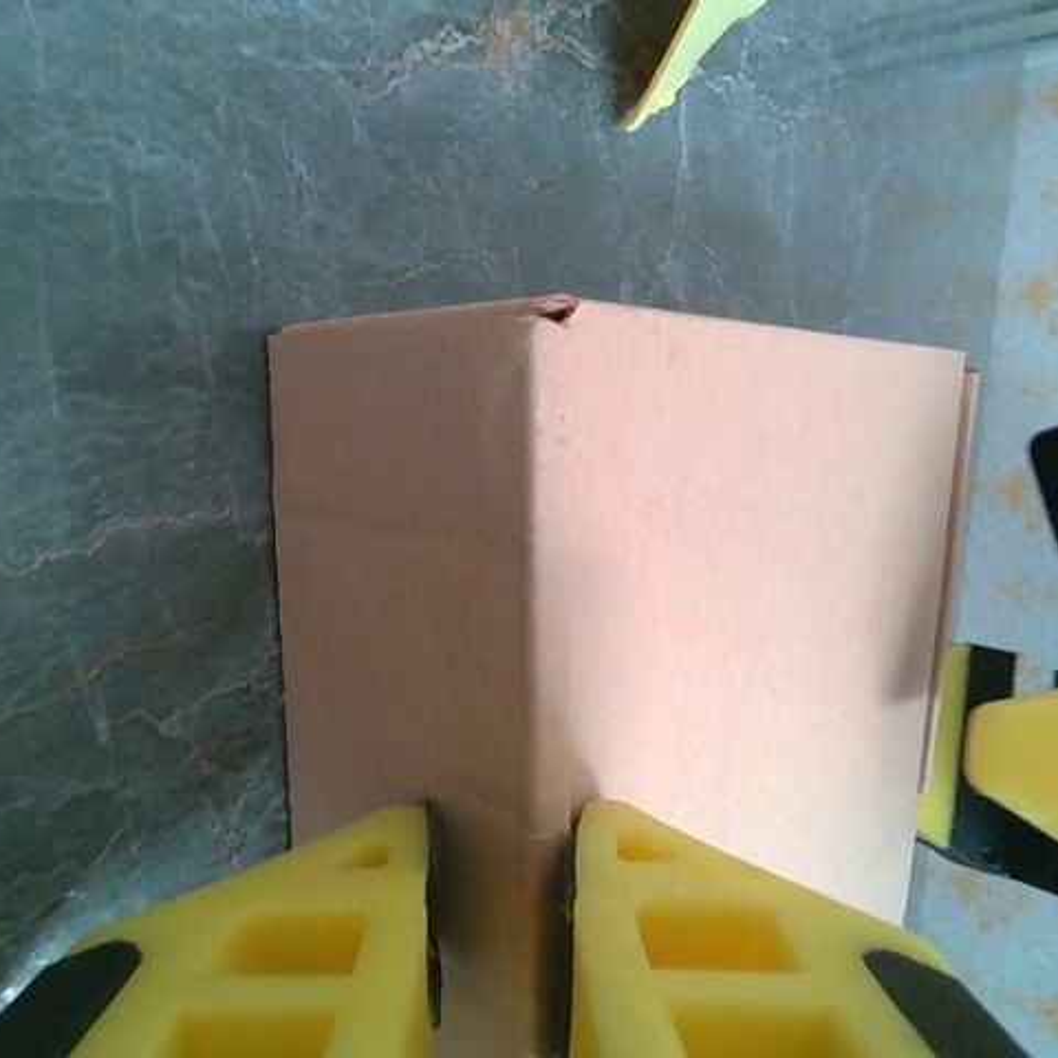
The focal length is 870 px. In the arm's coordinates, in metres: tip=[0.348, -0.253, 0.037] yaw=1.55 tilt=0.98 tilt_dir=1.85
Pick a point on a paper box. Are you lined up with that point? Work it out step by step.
Paper box: pixel (715, 574)
Spot straight below the gripper: (324, 786)
Offset right in the picture ~ 0.032 m
Offset up in the picture ~ 0.026 m
Picture right, in the arm's axes = (cos(yaw), sin(yaw)) = (cos(1.55), sin(1.55)) = (0.021, 1.000)
Picture up, in the arm's axes = (-sin(yaw), cos(yaw)) = (-1.000, 0.021)
Move = offset right * picture right + offset up * picture up = 0.032 * (0.021, 1.000) + 0.026 * (-1.000, 0.021) = (-0.025, 0.033) m
Goal = tip + move = (0.348, -0.253) + (-0.025, 0.033) = (0.323, -0.220) m
Length of the move = sqrt((-0.025)**2 + 0.033**2) = 0.041 m
Lined up (within 0.02 m)? 0.041 >= 0.02, so no
